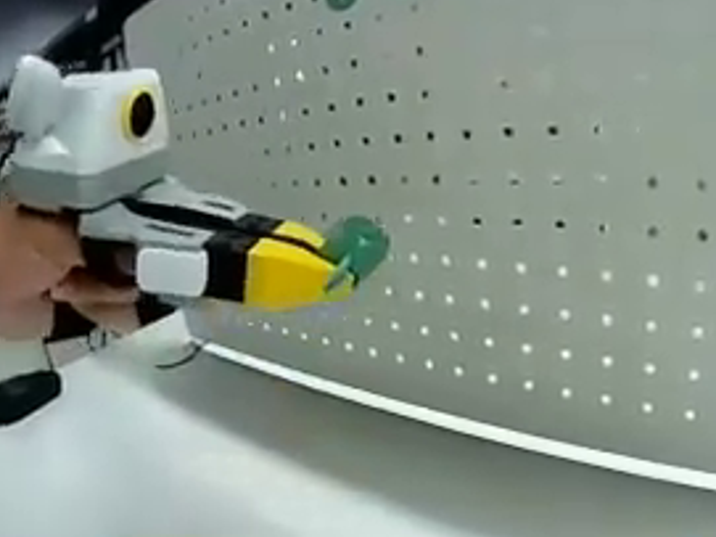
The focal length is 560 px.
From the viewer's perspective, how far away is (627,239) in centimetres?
26.1

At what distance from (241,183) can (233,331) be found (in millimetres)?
164

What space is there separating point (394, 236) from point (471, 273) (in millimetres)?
60

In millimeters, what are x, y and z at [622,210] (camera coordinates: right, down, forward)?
(132, -31, 258)

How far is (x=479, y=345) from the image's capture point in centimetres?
34.9

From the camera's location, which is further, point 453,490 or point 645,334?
point 453,490

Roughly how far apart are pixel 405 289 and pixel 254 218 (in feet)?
0.440

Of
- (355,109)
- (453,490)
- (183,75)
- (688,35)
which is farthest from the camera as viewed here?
(183,75)

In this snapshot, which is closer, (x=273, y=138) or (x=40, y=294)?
(x=40, y=294)

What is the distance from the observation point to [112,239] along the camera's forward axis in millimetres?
240

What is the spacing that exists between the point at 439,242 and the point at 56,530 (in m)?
0.343

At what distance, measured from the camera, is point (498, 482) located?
0.322m

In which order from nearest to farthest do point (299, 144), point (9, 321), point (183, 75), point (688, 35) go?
point (688, 35)
point (9, 321)
point (299, 144)
point (183, 75)

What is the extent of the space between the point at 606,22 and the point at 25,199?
29.8 centimetres

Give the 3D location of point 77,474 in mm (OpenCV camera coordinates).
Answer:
(-238, 167, 403)

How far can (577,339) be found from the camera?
30.0cm

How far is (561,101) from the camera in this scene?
26.1 cm

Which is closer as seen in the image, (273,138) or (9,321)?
(9,321)

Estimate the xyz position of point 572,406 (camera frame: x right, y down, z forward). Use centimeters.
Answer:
(13.0, 8.4, 31.6)

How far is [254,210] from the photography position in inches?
18.14

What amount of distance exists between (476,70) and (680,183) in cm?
12.4

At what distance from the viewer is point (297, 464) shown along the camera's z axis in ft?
1.247

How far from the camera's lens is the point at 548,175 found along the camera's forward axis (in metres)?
0.280
